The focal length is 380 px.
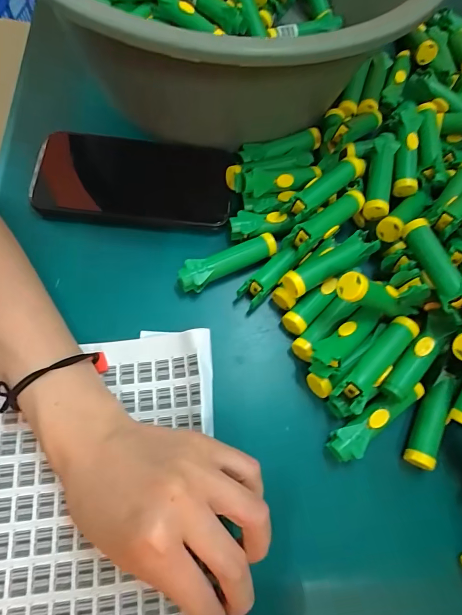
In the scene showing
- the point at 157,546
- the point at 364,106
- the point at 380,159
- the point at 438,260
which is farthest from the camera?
the point at 364,106

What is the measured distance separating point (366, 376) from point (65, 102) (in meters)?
0.342

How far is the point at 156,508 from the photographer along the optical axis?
0.186m

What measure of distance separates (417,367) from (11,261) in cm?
28.7

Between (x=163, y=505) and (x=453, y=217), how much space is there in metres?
0.274

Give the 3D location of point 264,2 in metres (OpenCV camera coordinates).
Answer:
(0.035, -0.314, 0.393)

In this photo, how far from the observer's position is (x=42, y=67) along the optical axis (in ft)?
1.039

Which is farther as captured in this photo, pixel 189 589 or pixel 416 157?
pixel 416 157

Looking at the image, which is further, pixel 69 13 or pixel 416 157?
pixel 416 157

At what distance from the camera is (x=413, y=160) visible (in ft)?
1.076

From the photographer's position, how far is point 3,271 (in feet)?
0.831

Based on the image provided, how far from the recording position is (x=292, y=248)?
0.994 feet

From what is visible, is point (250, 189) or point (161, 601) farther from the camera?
point (250, 189)

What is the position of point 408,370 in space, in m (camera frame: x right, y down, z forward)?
(0.122, 0.043, 0.264)

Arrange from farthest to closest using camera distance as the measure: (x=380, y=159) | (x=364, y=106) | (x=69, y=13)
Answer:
(x=364, y=106), (x=380, y=159), (x=69, y=13)

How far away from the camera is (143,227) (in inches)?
12.57

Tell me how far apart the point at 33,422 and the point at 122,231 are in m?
0.167

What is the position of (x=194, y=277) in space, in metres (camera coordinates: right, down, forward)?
(-0.028, -0.023, 0.294)

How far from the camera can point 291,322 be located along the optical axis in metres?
0.291

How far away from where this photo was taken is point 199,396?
26.0 cm

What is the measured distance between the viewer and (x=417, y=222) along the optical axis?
281mm

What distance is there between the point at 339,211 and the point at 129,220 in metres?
0.169

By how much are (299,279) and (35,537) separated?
24.2 centimetres
